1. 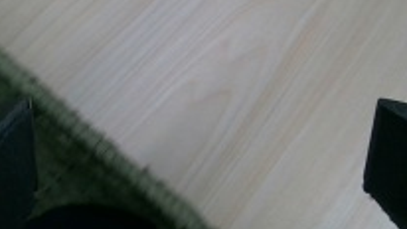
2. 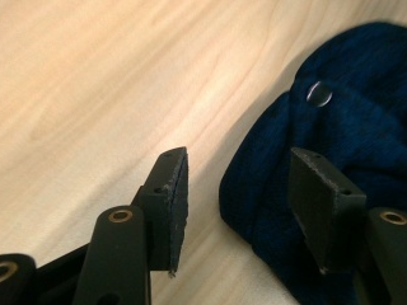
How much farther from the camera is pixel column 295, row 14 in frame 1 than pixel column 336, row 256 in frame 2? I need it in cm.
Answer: 22.8 centimetres
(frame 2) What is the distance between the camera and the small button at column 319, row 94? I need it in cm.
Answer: approximately 13.6 centimetres
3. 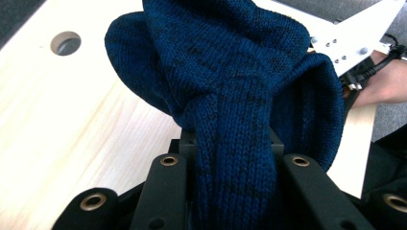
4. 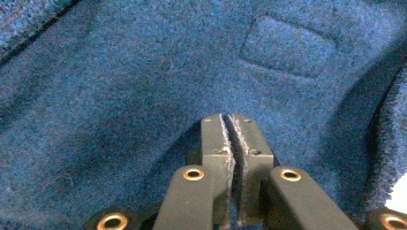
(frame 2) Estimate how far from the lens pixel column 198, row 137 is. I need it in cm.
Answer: approximately 15.8 centimetres
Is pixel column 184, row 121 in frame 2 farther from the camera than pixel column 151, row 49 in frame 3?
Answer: yes
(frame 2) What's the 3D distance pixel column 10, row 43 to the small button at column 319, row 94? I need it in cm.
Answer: approximately 18.3 centimetres
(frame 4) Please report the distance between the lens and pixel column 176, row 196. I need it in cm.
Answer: approximately 6.1 centimetres
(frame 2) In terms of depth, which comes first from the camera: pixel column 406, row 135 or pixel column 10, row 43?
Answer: pixel column 406, row 135
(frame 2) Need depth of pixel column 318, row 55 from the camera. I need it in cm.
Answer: approximately 16.1 centimetres
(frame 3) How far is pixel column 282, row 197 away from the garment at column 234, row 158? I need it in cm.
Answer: approximately 2.0 centimetres
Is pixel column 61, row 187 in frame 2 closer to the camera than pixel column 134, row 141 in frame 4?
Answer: no
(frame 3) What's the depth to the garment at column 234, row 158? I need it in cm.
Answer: approximately 7.1 centimetres
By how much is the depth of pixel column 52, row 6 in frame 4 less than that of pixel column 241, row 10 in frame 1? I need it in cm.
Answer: 20.1 centimetres
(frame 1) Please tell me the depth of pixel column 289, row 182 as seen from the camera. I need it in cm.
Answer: approximately 25.5 centimetres
